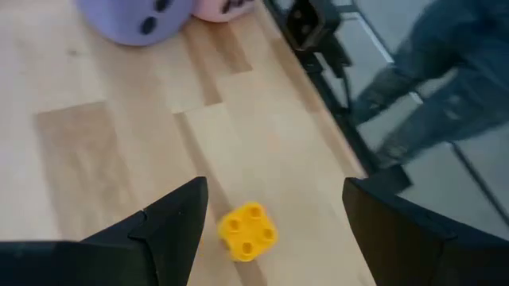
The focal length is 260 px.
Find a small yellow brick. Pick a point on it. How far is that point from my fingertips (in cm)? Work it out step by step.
Where the fingertips would meet: pixel (280, 190), depth: about 11.0 cm
Small yellow brick: pixel (247, 230), depth: about 16.4 cm
Ahead = object depth - fingertip depth = 16.4 - 11.0 = 5.4 cm
Right of the fingertips: about -1.5 cm
Down from the fingertips: about 3.5 cm
Total distance = sqrt(ahead^2 + right^2 + down^2) = sqrt(5.4^2 + (-1.5)^2 + 3.5^2) = 6.6 cm
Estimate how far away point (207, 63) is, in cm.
23.7
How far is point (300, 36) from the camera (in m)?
0.257
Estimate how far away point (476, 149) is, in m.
1.457
